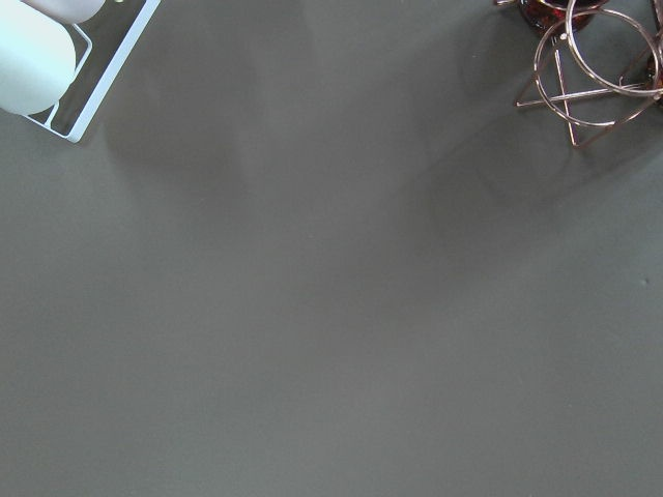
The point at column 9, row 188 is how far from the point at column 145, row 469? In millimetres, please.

That's roughly 274 mm.

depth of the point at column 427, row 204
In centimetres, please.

About 39.8 cm.

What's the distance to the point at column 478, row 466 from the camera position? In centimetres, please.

It's roughly 37.8 cm from the lens.

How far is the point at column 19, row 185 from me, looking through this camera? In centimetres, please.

That's 43.0 cm.

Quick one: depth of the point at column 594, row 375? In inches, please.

Close to 14.8 in.

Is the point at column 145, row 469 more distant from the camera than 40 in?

No

